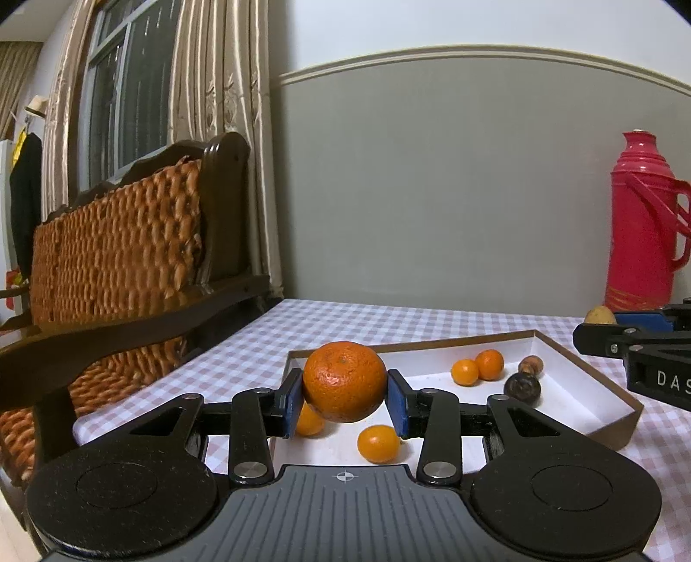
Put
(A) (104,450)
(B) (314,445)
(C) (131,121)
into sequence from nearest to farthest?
(A) (104,450) < (B) (314,445) < (C) (131,121)

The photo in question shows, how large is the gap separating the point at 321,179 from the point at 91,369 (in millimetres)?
829

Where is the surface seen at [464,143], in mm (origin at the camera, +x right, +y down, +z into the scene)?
(232, -304, 557)

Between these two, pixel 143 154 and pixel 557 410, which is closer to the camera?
pixel 557 410

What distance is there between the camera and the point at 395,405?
0.381ft

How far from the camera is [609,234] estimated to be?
1.589ft

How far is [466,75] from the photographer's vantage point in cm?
51.1

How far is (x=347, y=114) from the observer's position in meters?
0.625

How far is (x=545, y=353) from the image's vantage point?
13.98 inches

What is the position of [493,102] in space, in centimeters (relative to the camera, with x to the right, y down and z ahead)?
(29.2, -38.8, 50.8)

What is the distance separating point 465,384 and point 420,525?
1.075 feet

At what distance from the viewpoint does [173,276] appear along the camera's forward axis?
0.604m

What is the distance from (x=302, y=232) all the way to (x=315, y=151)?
19.2 cm

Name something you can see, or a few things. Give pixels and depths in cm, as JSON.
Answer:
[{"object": "shallow brown cardboard tray", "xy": [613, 388], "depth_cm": 23.3}, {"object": "pink-and-white checked tablecloth", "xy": [354, 321], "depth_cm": 57.9}]

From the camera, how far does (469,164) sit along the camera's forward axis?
1.855 feet

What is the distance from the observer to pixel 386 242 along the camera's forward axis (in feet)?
2.205

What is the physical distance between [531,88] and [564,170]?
181mm

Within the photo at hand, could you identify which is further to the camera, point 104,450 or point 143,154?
point 143,154
